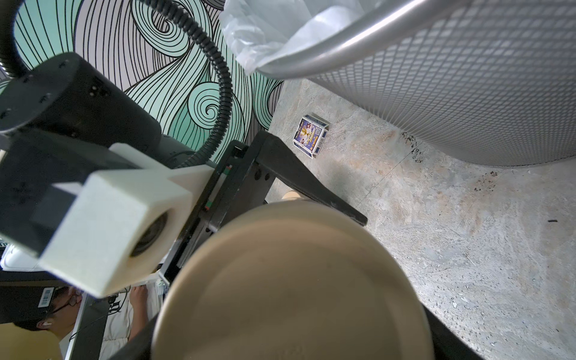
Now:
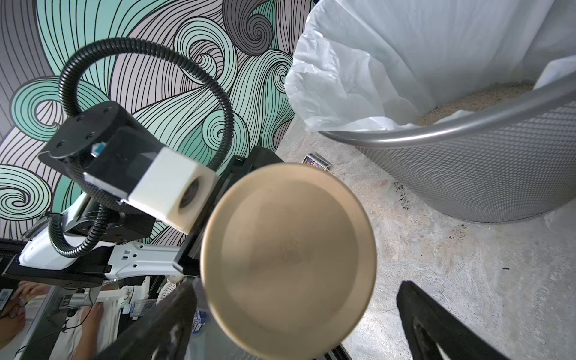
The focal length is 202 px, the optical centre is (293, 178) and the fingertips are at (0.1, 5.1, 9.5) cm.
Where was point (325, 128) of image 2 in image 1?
[260, 62]
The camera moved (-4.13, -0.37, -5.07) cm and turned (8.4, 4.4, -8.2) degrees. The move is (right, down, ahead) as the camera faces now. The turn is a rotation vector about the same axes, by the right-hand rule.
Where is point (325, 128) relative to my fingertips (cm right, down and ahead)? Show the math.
Same point in image 1: (260, 62)
Lens distortion: small
Corrected for the turn = (260, 62) rotated by (-8.4, -4.4, 8.2) degrees = (261, 93)
Shift in x = 261 - 325 = -64 px
Pixels from centre = 261 - 293 = -32 px
Depth = (focal length * move right - pixels from centre * move ahead) / shift = (202 * (-4.13) - (-32) * (-5.07)) / (-64) = (-834.26 - 162.24) / (-64) = -996.5 / (-64) = 15.6 cm
Right of the camera ≈ 2.5 cm
Down from the camera ≈ -3.5 cm
Offset = (right, down, depth) - fingertips = (2.5, -3.5, 15.6) - (0.1, 5.1, 9.5) = (2.4, -8.6, 6.1) cm
Would closing now pinch that exact spot? no
